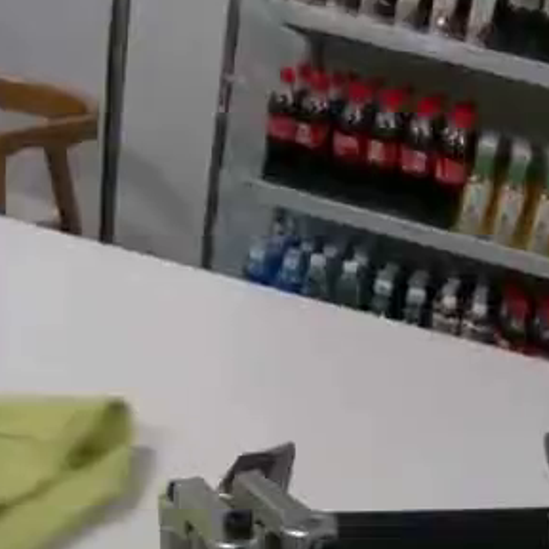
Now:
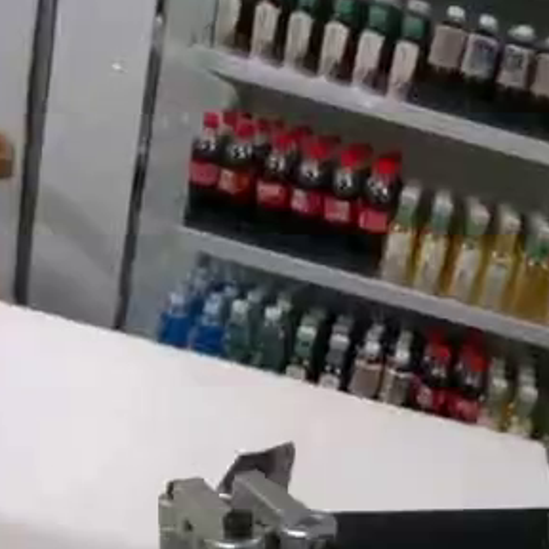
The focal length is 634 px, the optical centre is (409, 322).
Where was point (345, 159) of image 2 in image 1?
[422, 109]
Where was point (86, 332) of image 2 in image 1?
[187, 277]
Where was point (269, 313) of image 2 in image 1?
[347, 266]
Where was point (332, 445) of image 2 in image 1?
[430, 385]
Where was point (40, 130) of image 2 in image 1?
[122, 92]
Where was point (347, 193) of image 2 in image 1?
[424, 144]
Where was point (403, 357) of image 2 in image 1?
[480, 311]
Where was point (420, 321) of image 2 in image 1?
[498, 274]
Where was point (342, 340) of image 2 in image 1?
[418, 293]
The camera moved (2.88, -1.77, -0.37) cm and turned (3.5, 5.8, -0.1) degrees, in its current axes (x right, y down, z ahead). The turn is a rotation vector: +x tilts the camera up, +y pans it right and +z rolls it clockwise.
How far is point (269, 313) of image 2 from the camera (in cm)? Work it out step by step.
Same point in image 1: (347, 266)
Lens distortion: small
Corrected for the turn = (347, 266) rotated by (-3.5, -5.8, 0.1) degrees = (282, 304)
Shift in x = 282 - 269 = 13 px
Pixels from centre = 282 - 409 = -127 px
Depth = (focal length · move right - pixels from centre · move ahead) / shift = (634 · 2.88 - (-127) · (-0.37)) / 13 = (1825.92 - 46.99) / 13 = 1778.93 / 13 = 136.8 cm
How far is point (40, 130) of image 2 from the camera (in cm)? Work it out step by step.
Same point in image 1: (122, 92)
Lens distortion: small
Corrected for the turn = (122, 92) rotated by (-3.5, -5.8, 0.1) degrees = (48, 124)
Shift in x = 48 - 40 = 8 px, too small to triangulate
Depth by eye ≈ 185.8 cm
